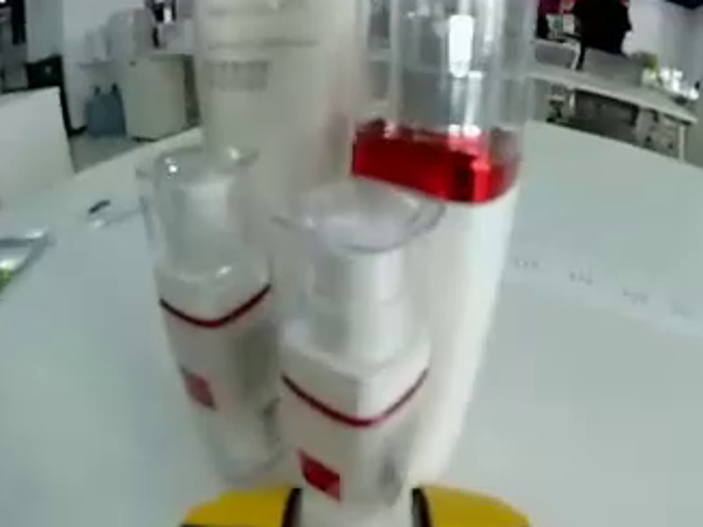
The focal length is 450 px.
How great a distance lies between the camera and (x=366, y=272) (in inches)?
3.25

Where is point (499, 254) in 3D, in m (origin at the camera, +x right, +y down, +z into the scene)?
(0.036, -0.002, 0.107)

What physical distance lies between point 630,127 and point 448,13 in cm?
305.7

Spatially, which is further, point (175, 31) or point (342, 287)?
point (175, 31)

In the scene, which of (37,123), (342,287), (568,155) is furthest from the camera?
(37,123)

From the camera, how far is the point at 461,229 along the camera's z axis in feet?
0.313

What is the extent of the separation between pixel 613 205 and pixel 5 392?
21.72 inches

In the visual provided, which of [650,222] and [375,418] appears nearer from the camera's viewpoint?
[375,418]

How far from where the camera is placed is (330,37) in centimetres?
10.5

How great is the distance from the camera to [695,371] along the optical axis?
0.693 ft

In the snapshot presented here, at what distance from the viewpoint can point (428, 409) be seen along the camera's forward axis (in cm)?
12.5

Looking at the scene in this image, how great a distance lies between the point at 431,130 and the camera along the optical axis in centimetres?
9.6

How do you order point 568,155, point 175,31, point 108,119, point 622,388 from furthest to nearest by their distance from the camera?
1. point 108,119
2. point 175,31
3. point 568,155
4. point 622,388

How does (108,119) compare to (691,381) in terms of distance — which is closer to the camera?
(691,381)

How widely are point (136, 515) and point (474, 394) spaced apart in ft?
0.523

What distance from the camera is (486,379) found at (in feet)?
0.696

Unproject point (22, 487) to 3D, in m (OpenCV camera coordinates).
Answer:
(-0.144, 0.095, 0.138)

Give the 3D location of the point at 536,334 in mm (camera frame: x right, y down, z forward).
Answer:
(107, 40, 243)

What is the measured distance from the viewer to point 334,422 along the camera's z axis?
9.2 centimetres

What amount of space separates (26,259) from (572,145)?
2.427 feet

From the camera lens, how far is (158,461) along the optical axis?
6.42 inches

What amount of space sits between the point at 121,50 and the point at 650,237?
4.103 meters

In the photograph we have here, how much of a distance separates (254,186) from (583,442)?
17.7 cm
